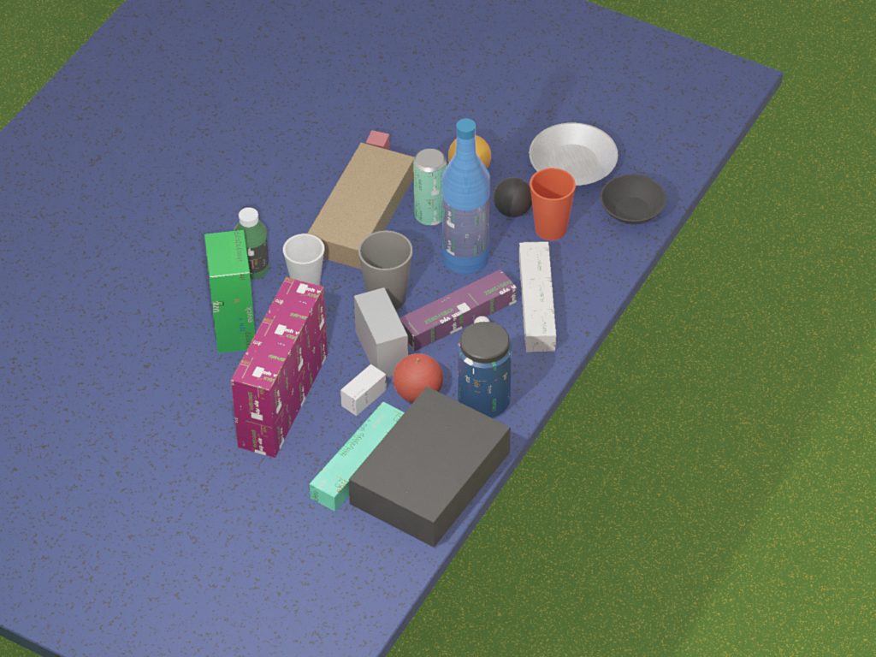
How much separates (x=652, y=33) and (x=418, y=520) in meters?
1.19

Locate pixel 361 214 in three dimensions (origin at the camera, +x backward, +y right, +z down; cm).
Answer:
(-431.7, -12.5, -18.7)

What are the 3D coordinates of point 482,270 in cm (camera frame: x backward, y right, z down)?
(-429.4, 7.2, -9.4)

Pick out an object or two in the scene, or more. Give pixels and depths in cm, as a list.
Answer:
- ball (512, 197): 432.4 cm

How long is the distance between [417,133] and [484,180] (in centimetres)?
38.0

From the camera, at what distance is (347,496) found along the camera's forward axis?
13.077 feet

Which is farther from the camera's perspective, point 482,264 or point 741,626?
point 741,626

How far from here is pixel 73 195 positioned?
4.41 metres

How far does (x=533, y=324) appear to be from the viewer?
13.659ft

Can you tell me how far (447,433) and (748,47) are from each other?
2.14 meters

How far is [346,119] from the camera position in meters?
4.53

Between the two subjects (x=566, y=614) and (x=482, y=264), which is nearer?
(x=482, y=264)

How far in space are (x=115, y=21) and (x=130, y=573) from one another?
1.22 meters

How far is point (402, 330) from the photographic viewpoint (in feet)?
13.43

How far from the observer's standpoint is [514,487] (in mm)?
5047

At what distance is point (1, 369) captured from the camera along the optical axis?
416.1cm

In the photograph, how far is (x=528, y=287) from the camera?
421.7 centimetres

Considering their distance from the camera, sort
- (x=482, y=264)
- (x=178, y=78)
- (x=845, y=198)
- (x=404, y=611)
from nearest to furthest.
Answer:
(x=404, y=611) < (x=482, y=264) < (x=178, y=78) < (x=845, y=198)
